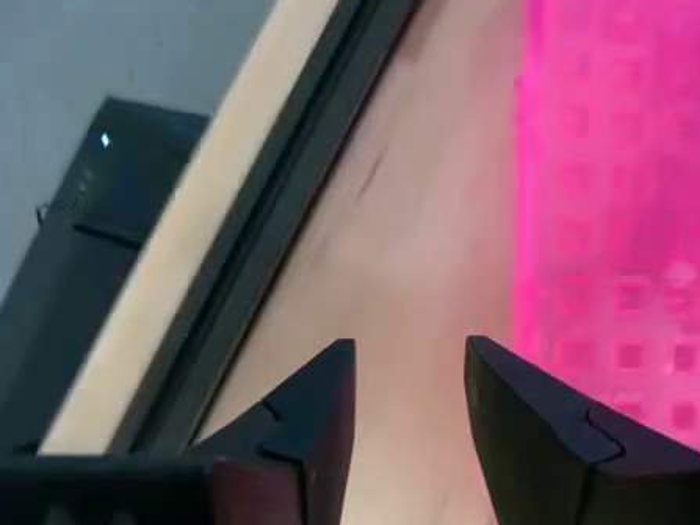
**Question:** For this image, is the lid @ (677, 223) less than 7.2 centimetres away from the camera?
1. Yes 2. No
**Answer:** 2

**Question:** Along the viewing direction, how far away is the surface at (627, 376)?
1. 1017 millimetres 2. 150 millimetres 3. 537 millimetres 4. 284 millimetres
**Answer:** 2

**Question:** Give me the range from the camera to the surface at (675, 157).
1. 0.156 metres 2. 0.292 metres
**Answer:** 1

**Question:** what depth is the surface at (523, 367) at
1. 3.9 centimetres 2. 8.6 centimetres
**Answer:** 2

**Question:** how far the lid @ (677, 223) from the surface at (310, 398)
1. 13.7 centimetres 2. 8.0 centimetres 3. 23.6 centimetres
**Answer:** 1

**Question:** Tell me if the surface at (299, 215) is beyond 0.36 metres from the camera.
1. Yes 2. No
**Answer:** 2

